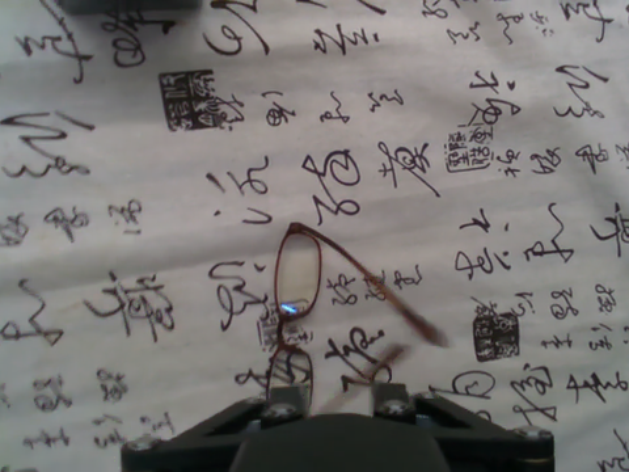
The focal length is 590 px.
<question>Could you check if the spot at pixel column 603, row 57 is closer to the camera than 87 centimetres? Reply YES or NO.</question>
<answer>YES</answer>
<question>What is the distance between the camera and the spot at pixel column 476, row 143?</question>
<answer>35.3 centimetres</answer>
<question>distance camera the spot at pixel column 387, row 51</question>
<answer>33.4 centimetres</answer>
<question>What's the distance between the spot at pixel column 104, row 167 and the spot at pixel column 476, row 143?</question>
<answer>21.1 centimetres</answer>
